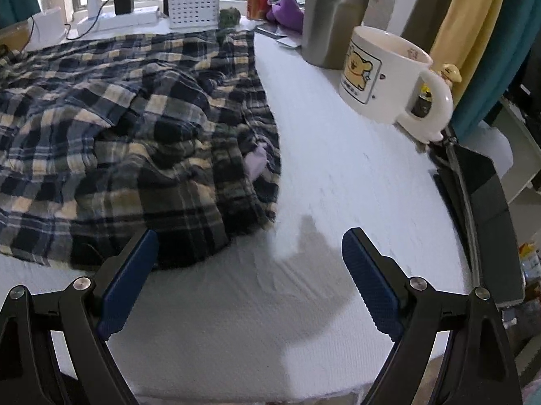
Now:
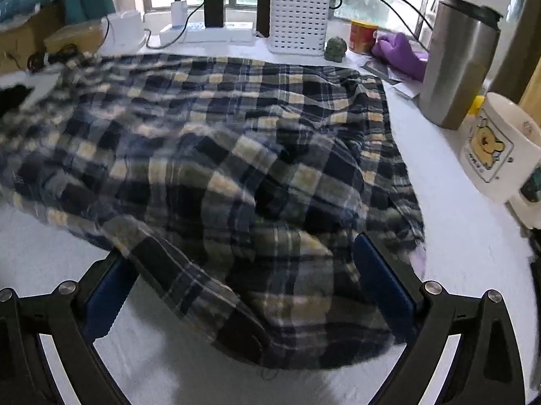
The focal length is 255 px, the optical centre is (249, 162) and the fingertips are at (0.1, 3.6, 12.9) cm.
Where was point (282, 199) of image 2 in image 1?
[138, 124]
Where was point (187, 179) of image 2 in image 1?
[63, 117]
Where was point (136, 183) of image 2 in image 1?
[33, 132]
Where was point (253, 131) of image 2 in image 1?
[125, 80]
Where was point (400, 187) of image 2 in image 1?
[255, 108]
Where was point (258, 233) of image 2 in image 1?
[102, 144]
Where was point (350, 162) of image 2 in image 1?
[194, 88]
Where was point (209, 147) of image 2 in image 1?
[86, 95]
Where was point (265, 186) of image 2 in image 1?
[127, 117]
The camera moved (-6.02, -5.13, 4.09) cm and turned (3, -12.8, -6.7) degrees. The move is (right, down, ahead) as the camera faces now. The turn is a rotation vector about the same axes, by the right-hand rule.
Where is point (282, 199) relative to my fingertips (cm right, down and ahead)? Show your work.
In image 1: (138, 124)
Lens distortion: too large to triangulate
Depth by eye ≈ 15.2 cm
Right of the camera = (x − centre x) × depth ÷ focal length = (282 − 249) × 15.2 ÷ 255 = 2.0 cm
Down from the camera = (y − centre y) × depth ÷ focal length = (199 − 162) × 15.2 ÷ 255 = 2.2 cm
From the fingertips = (right, down, depth) − fingertips = (2.0, 2.2, 15.2) − (0.1, 3.6, 12.9) = (1.9, -1.4, 2.3) cm
Between the fingers? no
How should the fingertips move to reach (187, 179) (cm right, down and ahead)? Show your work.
In image 1: (63, 117)
Lens distortion: too large to triangulate
Depth by eye ≈ 14.2 cm
Right of the camera ≈ -3.6 cm
Down from the camera ≈ 0.9 cm
From the fingertips = (right, down, depth) − fingertips = (-3.6, 0.9, 14.2) − (0.1, 3.6, 12.9) = (-3.7, -2.7, 1.3) cm
Between the fingers? no
